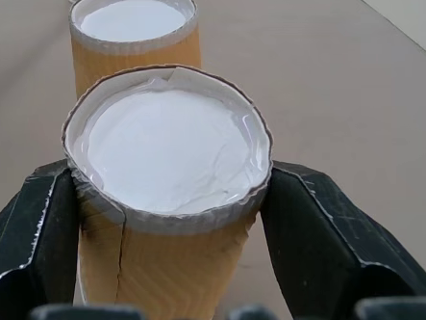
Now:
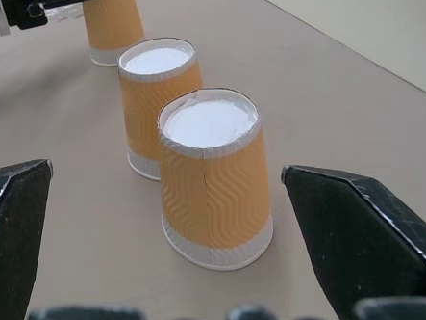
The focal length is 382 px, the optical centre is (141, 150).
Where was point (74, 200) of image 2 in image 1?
out of view
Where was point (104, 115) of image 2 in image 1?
[65, 75]
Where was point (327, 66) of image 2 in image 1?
[365, 54]
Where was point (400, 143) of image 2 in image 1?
out of view
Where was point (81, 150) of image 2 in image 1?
[23, 122]
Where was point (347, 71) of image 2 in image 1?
[390, 66]
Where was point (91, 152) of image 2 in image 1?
[37, 127]
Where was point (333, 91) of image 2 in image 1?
[369, 90]
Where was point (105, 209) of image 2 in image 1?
hidden
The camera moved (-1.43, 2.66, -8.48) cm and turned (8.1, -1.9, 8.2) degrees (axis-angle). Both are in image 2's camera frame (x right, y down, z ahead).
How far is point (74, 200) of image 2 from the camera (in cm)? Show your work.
Same point in image 1: out of view, so can't triangulate
Estimated depth ≈ 28.3 cm
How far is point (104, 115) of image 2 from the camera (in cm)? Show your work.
Same point in image 1: (65, 75)
Lens distortion: small
Corrected for the turn = (65, 75) rotated by (-8.1, 1.9, -8.2) degrees = (73, 140)
Disparity in x = 73 − 104 = -31 px
Pixels from centre = 73 − 141 = -68 px
Depth = (focal length × move right − pixels from centre × move ahead) / disparity = (382 × (-1.43) − (-68) × (-8.48)) / (-31) = (-546.26 − 576.64) / (-31) = -1122.9 / (-31) = 36.2 cm
